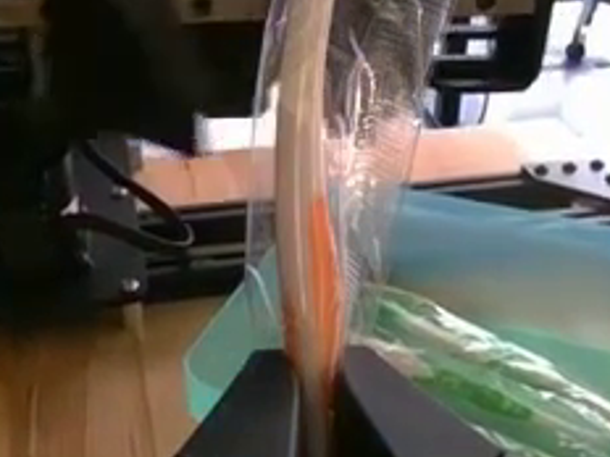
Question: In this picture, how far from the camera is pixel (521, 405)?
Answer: ~15.5 inches

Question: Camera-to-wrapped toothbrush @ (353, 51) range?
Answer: ~4.3 inches

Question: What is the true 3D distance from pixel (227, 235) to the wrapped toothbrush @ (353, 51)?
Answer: ~16.4 inches

